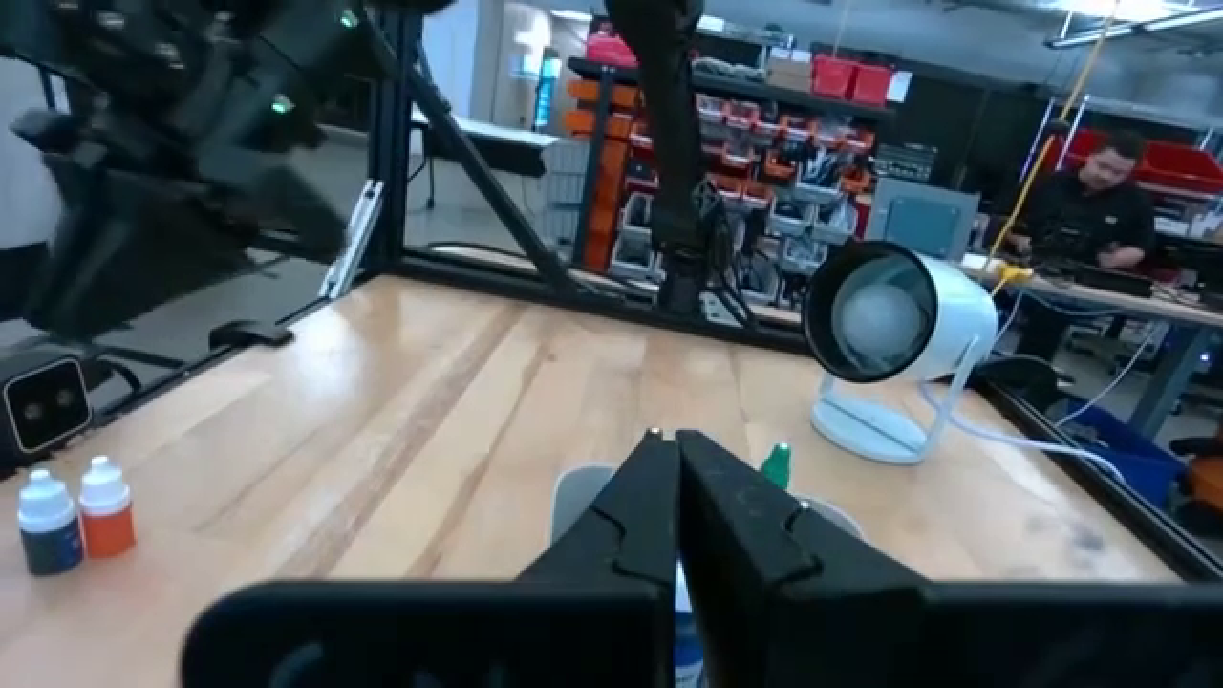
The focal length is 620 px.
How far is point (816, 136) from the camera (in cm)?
210.0
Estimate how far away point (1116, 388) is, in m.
3.067
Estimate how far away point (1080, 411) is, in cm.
249.0
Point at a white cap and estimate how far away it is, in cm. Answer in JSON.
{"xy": [44, 499], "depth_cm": 26.2}
